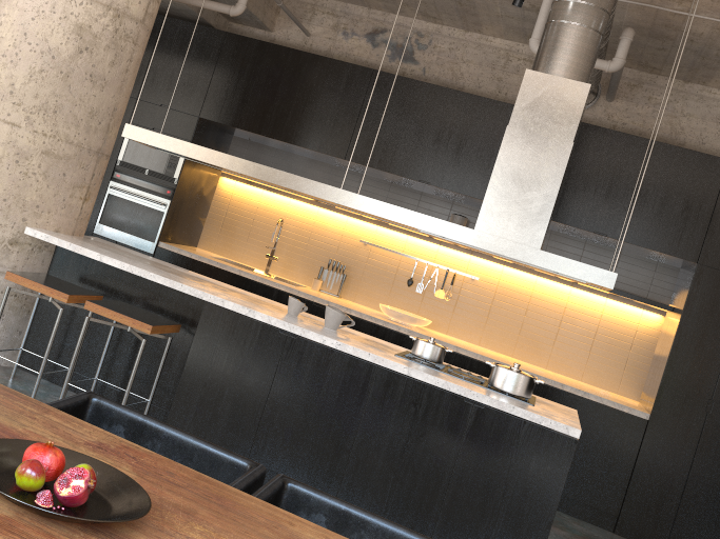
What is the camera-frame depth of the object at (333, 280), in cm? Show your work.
Edge pixels: (336, 260), (326, 293)
Real size parallel to the image plane ≈ 33.4 cm
Apparent size = √((336 − 326)² + (293 − 260)²) = 34 px
Focal length ≈ 930 px
Distance from the camera = focal length × real size / apparent size = 930 × 33.4 / 34 = 913.6 cm
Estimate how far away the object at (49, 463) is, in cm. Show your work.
Edge pixels: (30, 444), (62, 473)
Real size parallel to the image plane ≈ 9.7 cm
Apparent size = √((62 − 30)² + (473 − 444)²) = 43 px
Distance from the camera = focal length × real size / apparent size = 930 × 9.7 / 43 = 209.8 cm
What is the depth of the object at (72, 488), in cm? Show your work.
Edge pixels: (74, 466), (74, 507)
Real size parallel to the image plane ≈ 9.1 cm
Apparent size = 507 − 466 = 41 px
Distance from the camera = focal length × real size / apparent size = 930 × 9.1 / 41 = 206.4 cm
